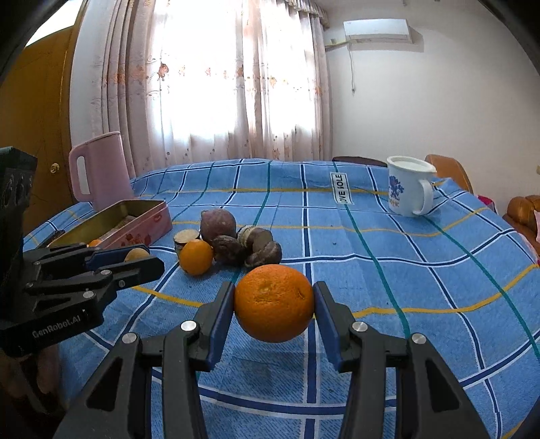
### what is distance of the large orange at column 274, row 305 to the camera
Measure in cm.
Close to 9.7 cm.

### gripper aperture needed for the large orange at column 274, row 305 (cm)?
The large orange at column 274, row 305: about 4.2 cm.

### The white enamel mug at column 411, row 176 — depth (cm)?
27.9 cm from the camera.

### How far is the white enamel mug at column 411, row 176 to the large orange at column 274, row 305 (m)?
That's roughly 0.321 m.

